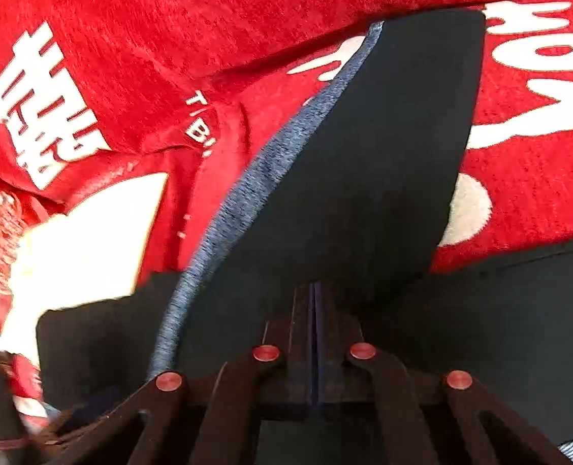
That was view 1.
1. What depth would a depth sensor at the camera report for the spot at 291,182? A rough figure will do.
22 cm
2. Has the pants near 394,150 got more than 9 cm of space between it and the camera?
yes
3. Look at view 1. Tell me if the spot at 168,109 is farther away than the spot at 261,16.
yes
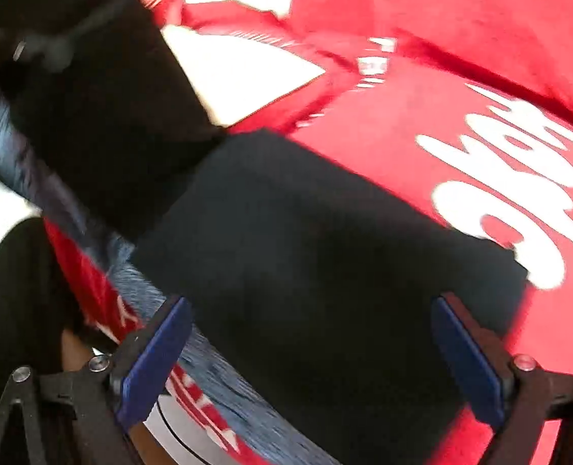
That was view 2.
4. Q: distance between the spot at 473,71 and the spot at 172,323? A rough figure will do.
47 cm
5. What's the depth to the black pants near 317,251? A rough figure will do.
20 cm
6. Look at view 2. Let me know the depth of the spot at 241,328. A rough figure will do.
18 cm
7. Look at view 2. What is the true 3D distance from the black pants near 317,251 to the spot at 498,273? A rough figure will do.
12 cm
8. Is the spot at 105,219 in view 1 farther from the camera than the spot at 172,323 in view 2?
yes
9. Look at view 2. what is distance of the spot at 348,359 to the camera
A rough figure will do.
16 cm
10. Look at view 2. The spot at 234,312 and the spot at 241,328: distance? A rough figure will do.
1 cm
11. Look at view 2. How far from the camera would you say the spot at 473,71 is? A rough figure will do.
34 cm
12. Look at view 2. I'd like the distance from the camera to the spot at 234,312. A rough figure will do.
19 cm
